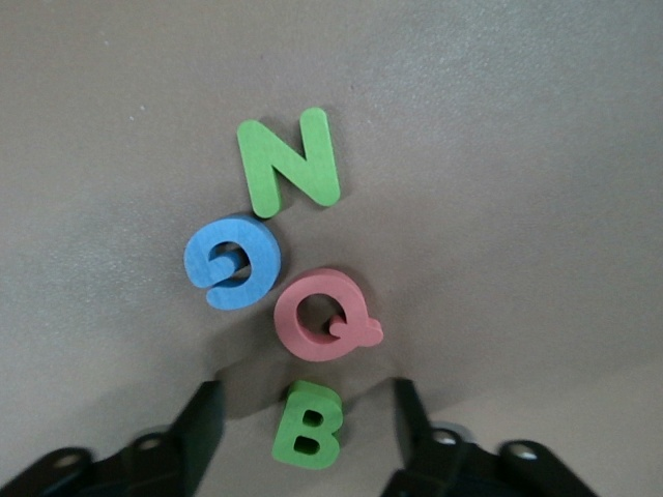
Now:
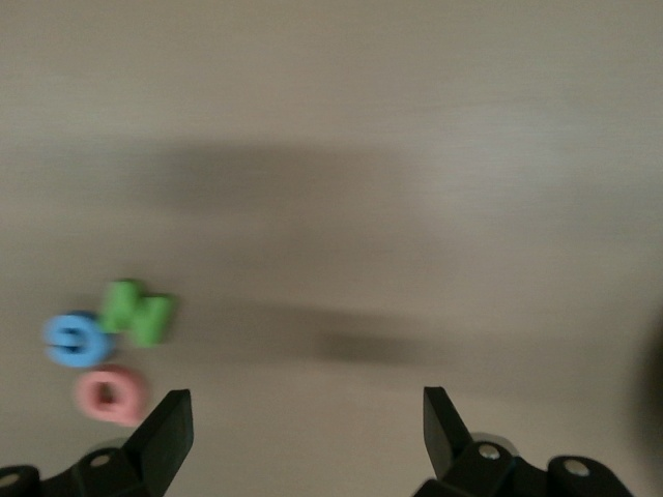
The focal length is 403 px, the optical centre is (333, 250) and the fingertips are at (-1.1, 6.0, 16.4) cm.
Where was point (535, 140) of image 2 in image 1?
out of view
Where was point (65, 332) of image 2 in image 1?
[217, 256]
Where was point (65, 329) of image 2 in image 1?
[215, 249]
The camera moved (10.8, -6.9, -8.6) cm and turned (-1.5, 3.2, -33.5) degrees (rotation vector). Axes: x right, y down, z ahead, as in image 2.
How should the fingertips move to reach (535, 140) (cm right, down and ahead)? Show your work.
In image 1: out of view, so can't triangulate
Estimated depth ≈ 18.9 cm
Right of the camera = (x - centre x) * depth / focal length = (535 - 333) * 18.9 / 403 = 9.5 cm
Down from the camera = (y - centre y) * depth / focal length = (140 - 250) * 18.9 / 403 = -5.2 cm
From the fingertips = (right, down, depth) - fingertips = (9.5, -5.2, 18.9) - (-1.1, 6.0, 16.4) = (10.6, -11.2, 2.5) cm
Between the fingers? no
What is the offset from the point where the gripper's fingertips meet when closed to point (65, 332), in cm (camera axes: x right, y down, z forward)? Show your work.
In image 1: (217, 256)
Lens distortion: small
Without the rotation = (217, 256) rotated by (1.5, -3.2, 33.5) degrees = (213, 173)
Parallax in y = 173 - 332 = -159 px
Pixels from centre = 173 - 250 = -77 px
Depth = (focal length * move down - pixels from centre * move ahead) / parallax = (403 * (-6.9) - (-77) * (-8.6)) / (-159) = (-2780.7 - 662.2) / (-159) = -3442.9 / (-159) = 21.7 cm
Right of the camera ≈ -14.7 cm
Down from the camera ≈ 4.5 cm
From the fingertips = (right, down, depth) - fingertips = (-14.7, 4.5, 21.7) - (-1.1, 6.0, 16.4) = (-13.6, -1.5, 5.3) cm
Between the fingers? no
